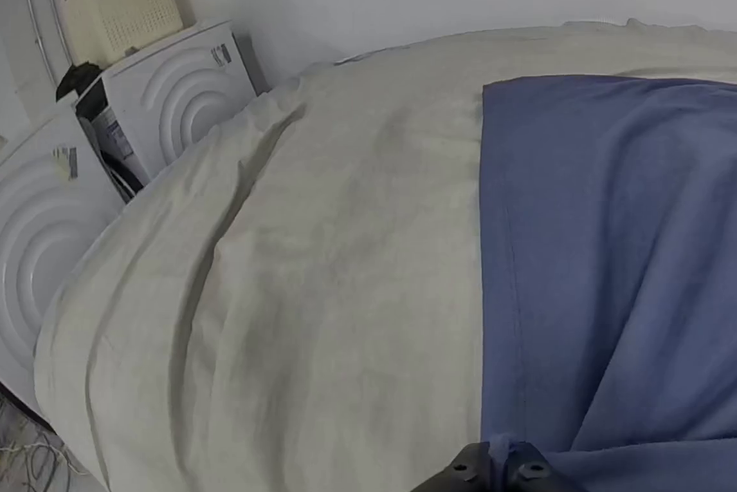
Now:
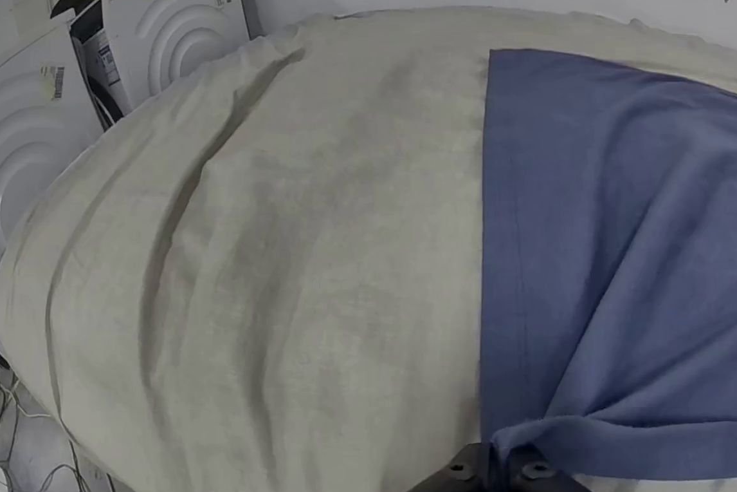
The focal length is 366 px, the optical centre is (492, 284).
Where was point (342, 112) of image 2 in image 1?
[341, 175]
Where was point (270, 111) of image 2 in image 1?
[274, 179]
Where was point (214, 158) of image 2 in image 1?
[225, 236]
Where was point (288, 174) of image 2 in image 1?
[292, 252]
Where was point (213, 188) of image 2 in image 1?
[224, 270]
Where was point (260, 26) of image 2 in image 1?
[264, 80]
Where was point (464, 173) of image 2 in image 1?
[461, 232]
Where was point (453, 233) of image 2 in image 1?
[452, 303]
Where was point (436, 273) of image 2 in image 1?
[437, 350]
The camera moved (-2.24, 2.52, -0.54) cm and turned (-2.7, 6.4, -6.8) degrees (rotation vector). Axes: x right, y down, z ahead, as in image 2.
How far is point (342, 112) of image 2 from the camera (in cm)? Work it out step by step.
Match in image 1: (341, 175)
Lens distortion: too large to triangulate
Depth by eye ≈ 30.0 cm
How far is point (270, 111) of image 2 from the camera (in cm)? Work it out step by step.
Match in image 1: (274, 179)
Lens distortion: too large to triangulate
Depth by eye ≈ 32.0 cm
